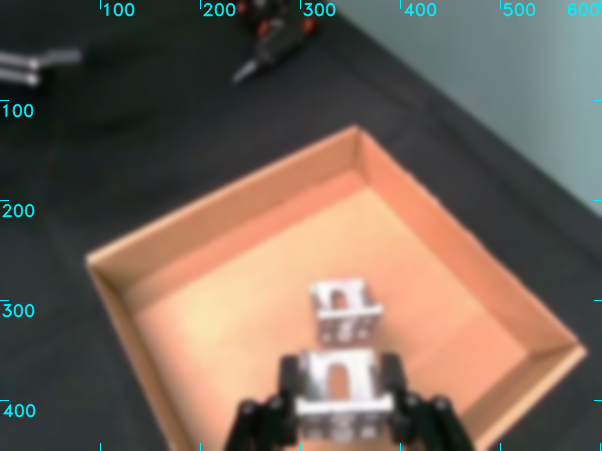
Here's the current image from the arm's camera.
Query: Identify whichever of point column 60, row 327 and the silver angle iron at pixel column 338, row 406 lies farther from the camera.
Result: point column 60, row 327
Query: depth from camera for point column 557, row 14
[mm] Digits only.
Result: 512
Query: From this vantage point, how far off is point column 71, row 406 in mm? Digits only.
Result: 231
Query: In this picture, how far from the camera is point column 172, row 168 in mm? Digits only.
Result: 329
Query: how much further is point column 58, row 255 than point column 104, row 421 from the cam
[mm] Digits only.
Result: 56
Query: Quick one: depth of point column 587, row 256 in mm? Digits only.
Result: 294
